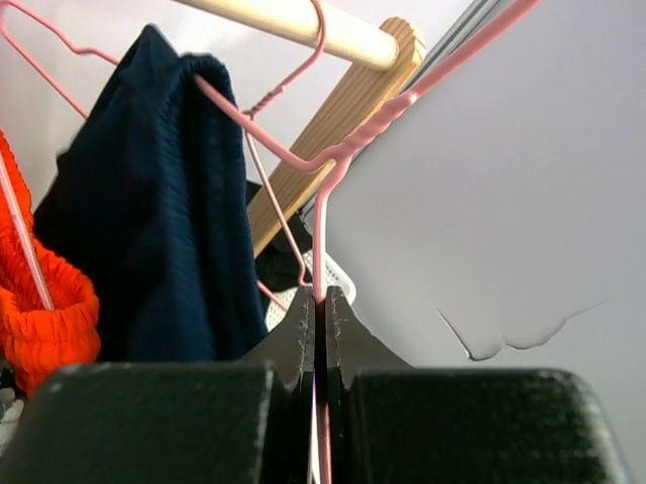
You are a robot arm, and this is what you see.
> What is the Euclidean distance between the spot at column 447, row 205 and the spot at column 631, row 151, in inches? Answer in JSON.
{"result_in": 12.7}
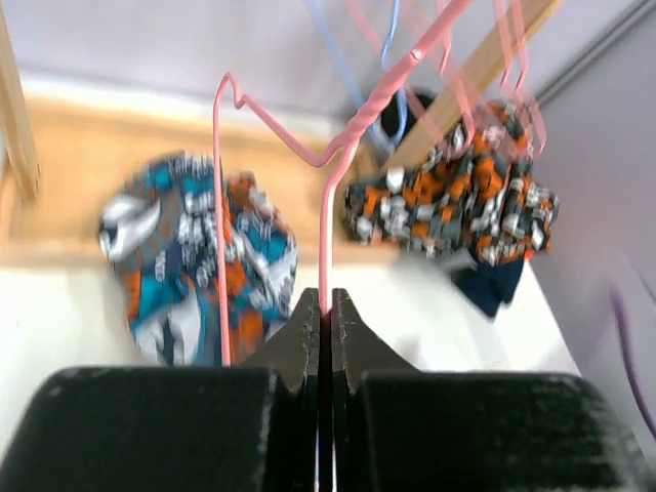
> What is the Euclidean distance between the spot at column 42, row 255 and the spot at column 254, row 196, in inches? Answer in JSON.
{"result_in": 10.4}
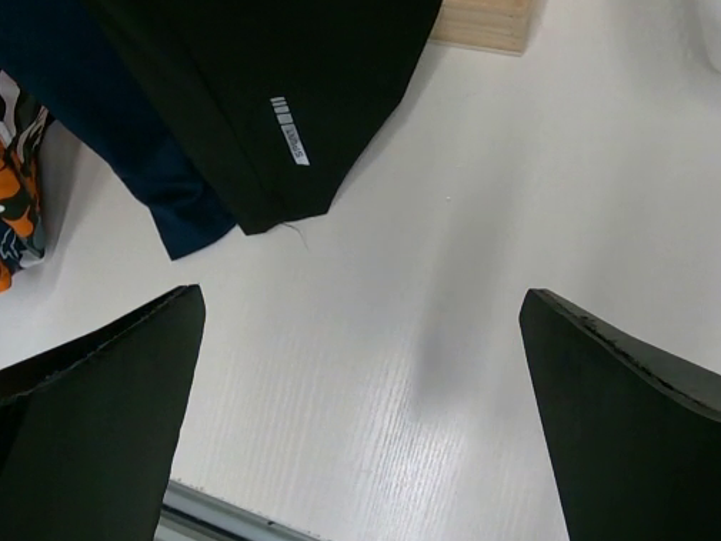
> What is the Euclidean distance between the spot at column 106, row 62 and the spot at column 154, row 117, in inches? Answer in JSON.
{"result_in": 2.0}
